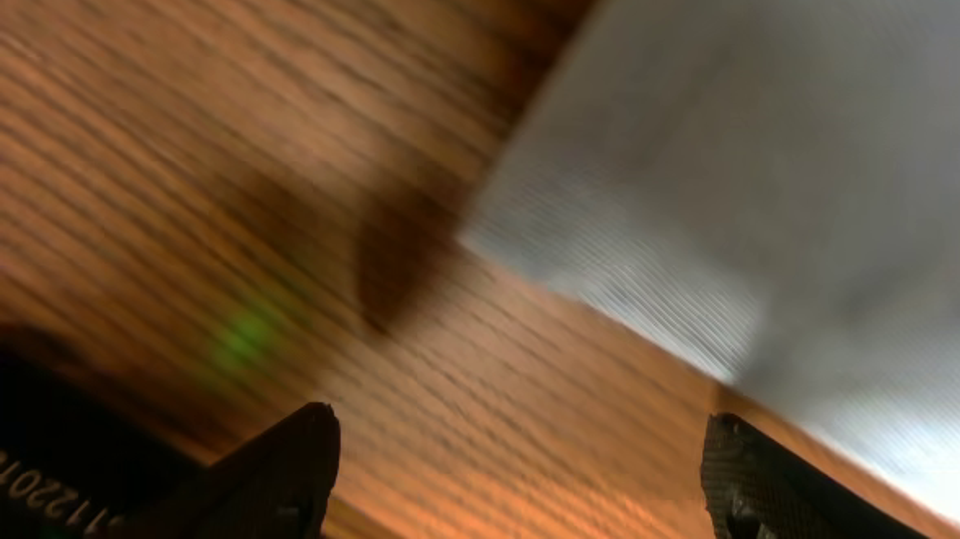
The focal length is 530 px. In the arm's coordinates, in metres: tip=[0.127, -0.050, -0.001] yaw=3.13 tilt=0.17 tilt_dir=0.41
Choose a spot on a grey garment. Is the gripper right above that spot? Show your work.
Grey garment: pixel (766, 186)
Spot straight below the gripper: (528, 386)
Offset right in the image ≈ 0.034 m
Offset up in the image ≈ 0.046 m
Image right, in the arm's axes = (cos(yaw), sin(yaw)) = (cos(3.13), sin(3.13)) = (-1.000, 0.012)
Image up, in the arm's axes = (-sin(yaw), cos(yaw)) = (-0.012, -1.000)
Move = offset right · image right + offset up · image up = 0.034 · (-1.000, 0.012) + 0.046 · (-0.012, -1.000) = (-0.035, -0.046) m
Target = tip + move = (0.127, -0.050) + (-0.035, -0.046) = (0.092, -0.096) m
Length of the move = √((-0.035)² + (-0.046)²) = 0.058 m
Lined up (within 0.02 m)? 0.058 ≥ 0.02, so no
